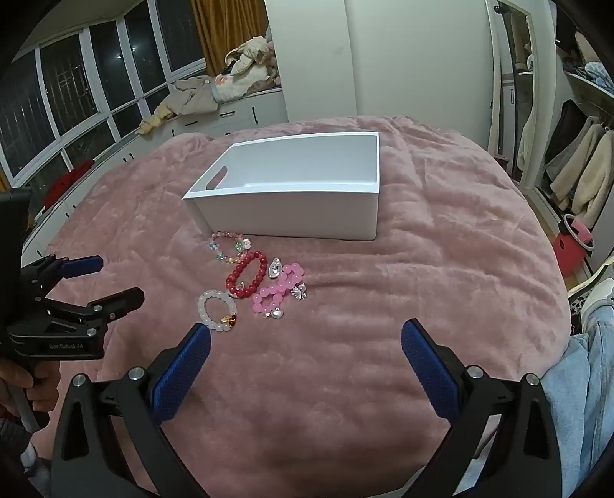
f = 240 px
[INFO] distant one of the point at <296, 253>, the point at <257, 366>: the point at <296, 253>
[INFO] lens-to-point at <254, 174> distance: 18.4 in
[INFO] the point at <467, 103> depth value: 35.3 in
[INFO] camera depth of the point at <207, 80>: 58.2 in
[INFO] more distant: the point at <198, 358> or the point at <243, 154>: the point at <243, 154>
